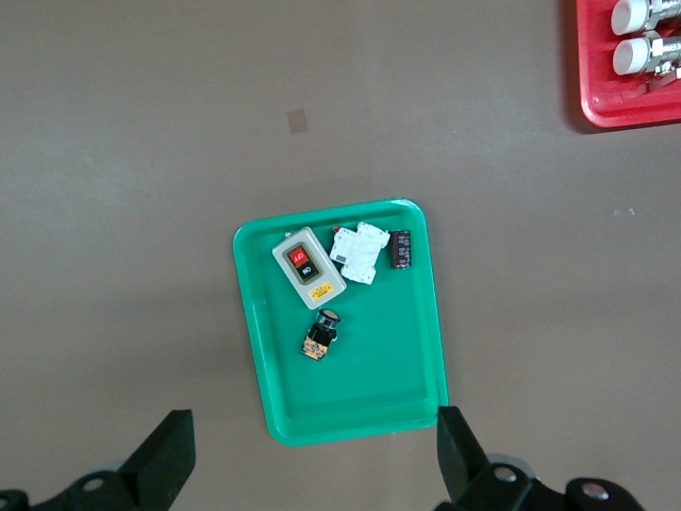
Point column 93, row 172 lies at roughly 57.0 centimeters from the camera.
The straight-line distance between point column 223, row 166 and point column 502, row 269 is 42.0 centimeters.
The depth of point column 223, row 166 is 56.9 centimeters.
Point column 43, row 48 and point column 297, row 22 sit about 34.1 centimeters from each other.
The vector from point column 93, row 172 to point column 478, row 58 has a length of 55.1 centimeters.
The distance from the camera to point column 478, row 58 is 54.9 centimeters.
